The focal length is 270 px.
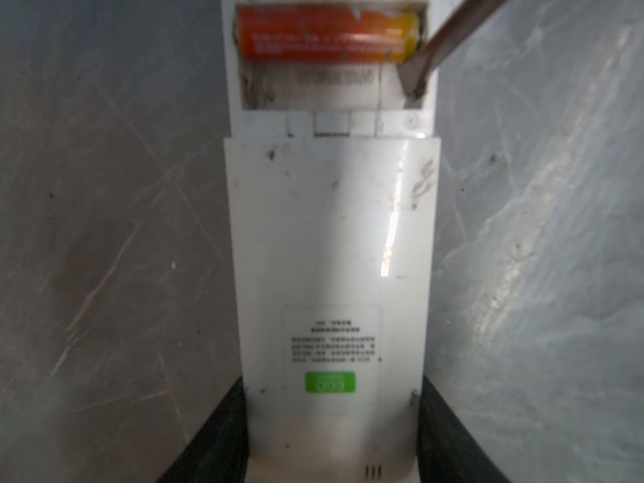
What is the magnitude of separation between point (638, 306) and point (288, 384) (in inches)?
4.02

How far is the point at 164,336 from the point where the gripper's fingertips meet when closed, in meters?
0.09

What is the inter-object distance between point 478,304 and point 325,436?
0.204ft

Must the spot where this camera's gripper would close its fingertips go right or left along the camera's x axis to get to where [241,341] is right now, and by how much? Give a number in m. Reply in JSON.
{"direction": "left", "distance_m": 0.027}

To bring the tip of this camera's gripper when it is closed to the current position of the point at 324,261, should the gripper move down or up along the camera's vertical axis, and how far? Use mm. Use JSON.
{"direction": "up", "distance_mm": 45}

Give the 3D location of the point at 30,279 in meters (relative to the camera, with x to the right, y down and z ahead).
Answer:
(-0.155, 0.019, 0.150)

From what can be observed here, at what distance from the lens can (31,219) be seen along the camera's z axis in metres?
0.14

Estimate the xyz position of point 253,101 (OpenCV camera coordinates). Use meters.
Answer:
(-0.018, -0.035, 0.073)

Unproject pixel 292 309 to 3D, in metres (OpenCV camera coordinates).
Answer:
(-0.008, 0.018, 0.077)

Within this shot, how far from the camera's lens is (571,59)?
0.211 ft

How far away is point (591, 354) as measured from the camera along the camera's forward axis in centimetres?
7.9

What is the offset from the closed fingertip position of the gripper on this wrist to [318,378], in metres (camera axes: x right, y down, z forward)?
(-0.004, -0.012, -0.014)

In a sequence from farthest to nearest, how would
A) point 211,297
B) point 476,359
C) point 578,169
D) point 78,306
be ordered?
point 78,306 > point 211,297 > point 476,359 > point 578,169

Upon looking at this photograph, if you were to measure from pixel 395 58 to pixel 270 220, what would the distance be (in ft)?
0.16

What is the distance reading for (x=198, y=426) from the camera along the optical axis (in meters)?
0.14

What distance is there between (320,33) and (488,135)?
5.1 cm

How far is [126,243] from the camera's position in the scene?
124 millimetres

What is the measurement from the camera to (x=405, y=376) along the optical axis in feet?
0.26

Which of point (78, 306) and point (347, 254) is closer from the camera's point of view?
point (347, 254)

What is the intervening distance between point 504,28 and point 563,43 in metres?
0.01

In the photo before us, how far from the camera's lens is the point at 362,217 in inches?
2.77

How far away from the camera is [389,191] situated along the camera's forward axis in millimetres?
69

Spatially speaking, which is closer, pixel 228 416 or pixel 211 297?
pixel 228 416

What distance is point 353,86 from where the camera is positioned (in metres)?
0.07

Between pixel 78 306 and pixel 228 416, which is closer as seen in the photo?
pixel 228 416

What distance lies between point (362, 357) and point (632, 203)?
0.08m

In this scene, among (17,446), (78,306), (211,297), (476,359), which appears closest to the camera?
(476,359)
